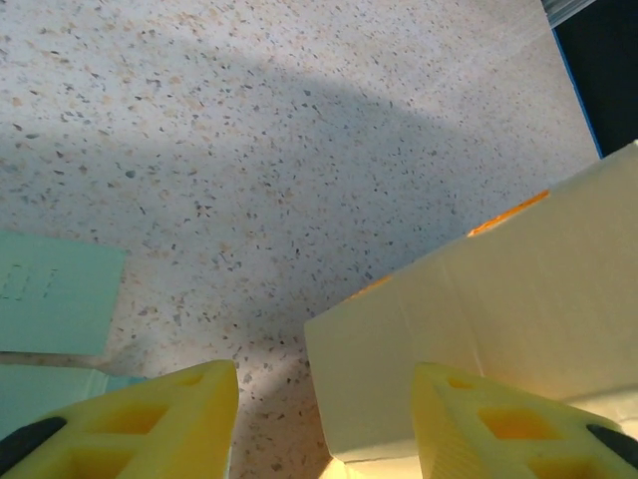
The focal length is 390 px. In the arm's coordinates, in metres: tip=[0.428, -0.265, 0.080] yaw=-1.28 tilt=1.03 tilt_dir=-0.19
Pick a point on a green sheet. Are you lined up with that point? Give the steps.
Green sheet: pixel (58, 283)
Where the gripper would land, going straight down: (214, 386)
Offset right in the picture: about -0.056 m
Offset up in the picture: about 0.028 m
Picture right, in the arm's axes = (cos(yaw), sin(yaw)) = (cos(-1.28), sin(-1.28)) = (0.287, -0.958)
Picture up, in the arm's axes = (-sin(yaw), cos(yaw)) = (0.958, 0.287)
Move = offset right * picture right + offset up * picture up = -0.056 * (0.287, -0.958) + 0.028 * (0.958, 0.287) = (0.011, 0.062) m
New position = tip + move = (0.428, -0.265) + (0.011, 0.062) = (0.439, -0.203) m
Distance to move = sqrt(0.011^2 + 0.062^2) = 0.063 m
Lined up (within 0.02 m)? 0.063 >= 0.02, so no
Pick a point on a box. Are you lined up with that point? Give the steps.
Box: pixel (525, 303)
Where the gripper would land, going straight down: (214, 386)
Offset right in the picture: about 0.045 m
Offset up in the picture: about 0.020 m
Picture right, in the arm's axes = (cos(yaw), sin(yaw)) = (cos(-1.28), sin(-1.28)) = (0.287, -0.958)
Picture up, in the arm's axes = (-sin(yaw), cos(yaw)) = (0.958, 0.287)
Move = offset right * picture right + offset up * picture up = 0.045 * (0.287, -0.958) + 0.020 * (0.958, 0.287) = (0.032, -0.037) m
New position = tip + move = (0.428, -0.265) + (0.032, -0.037) = (0.460, -0.302) m
Distance to move = sqrt(0.032^2 + (-0.037)^2) = 0.049 m
Lined up (within 0.02 m)? 0.049 >= 0.02, so no
